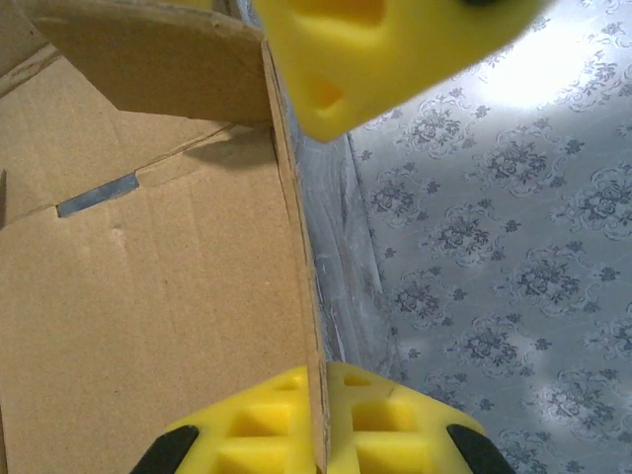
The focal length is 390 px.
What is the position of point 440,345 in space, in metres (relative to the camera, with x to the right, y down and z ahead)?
(0.134, 0.117, 0.416)

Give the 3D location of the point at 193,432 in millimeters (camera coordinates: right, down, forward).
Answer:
(-20, 32, 63)

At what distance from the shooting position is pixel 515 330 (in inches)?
14.81

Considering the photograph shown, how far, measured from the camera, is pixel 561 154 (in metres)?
0.346

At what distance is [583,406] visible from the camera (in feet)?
1.152

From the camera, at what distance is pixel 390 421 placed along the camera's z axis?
7.3cm

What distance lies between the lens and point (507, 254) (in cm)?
37.6

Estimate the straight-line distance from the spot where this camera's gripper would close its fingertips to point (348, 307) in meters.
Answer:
0.276

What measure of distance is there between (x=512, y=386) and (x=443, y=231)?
16.8 centimetres

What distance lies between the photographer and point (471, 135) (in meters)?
0.385

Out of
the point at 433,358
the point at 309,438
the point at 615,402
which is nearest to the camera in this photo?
the point at 309,438

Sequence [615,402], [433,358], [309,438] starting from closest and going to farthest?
[309,438], [615,402], [433,358]

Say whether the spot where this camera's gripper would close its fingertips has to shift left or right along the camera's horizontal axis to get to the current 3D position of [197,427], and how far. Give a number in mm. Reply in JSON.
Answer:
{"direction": "left", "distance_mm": 21}

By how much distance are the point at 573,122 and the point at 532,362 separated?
22.6cm

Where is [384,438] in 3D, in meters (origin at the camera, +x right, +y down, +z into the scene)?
(0.011, 0.033, 0.062)

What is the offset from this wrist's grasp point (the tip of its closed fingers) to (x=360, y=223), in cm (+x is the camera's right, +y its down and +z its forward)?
(4.7, -5.1, 33.4)

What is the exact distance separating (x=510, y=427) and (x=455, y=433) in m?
0.400

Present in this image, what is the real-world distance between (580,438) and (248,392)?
41.0 centimetres

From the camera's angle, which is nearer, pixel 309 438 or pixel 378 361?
pixel 309 438

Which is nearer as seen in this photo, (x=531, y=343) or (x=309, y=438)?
(x=309, y=438)

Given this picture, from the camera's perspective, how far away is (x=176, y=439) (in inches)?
2.39

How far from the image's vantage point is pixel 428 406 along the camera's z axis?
69mm

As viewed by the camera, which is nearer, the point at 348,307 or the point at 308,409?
the point at 308,409

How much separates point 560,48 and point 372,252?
0.853 feet

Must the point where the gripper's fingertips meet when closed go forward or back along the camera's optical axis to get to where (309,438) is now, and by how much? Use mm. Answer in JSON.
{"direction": "back", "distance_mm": 32}

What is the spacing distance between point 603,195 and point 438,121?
0.164 metres

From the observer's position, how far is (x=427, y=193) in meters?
0.413
